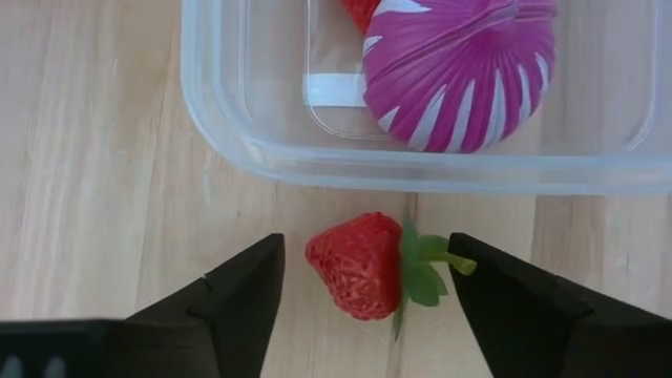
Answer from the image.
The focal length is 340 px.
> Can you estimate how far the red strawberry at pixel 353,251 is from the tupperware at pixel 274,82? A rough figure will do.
roughly 7cm
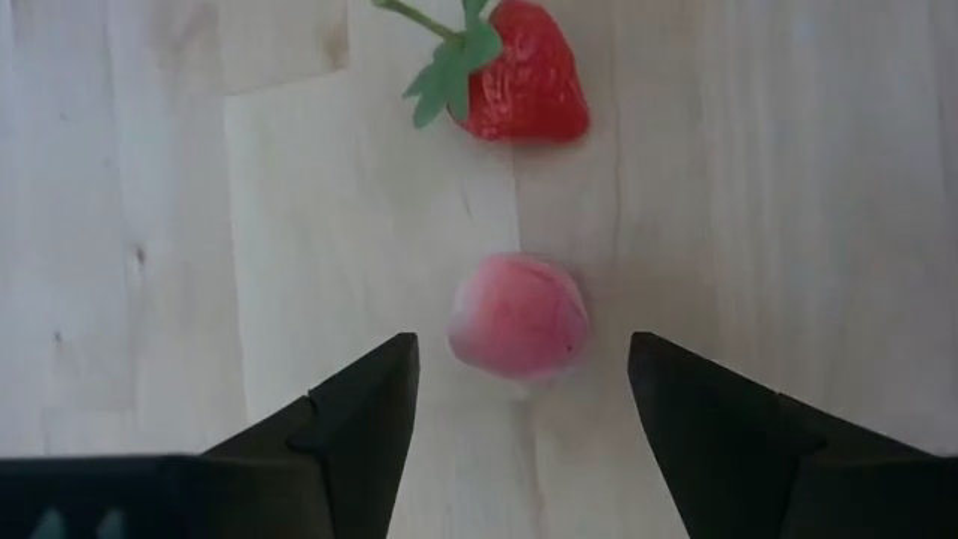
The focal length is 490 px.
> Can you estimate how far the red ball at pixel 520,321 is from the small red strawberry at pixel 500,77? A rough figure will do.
roughly 5cm
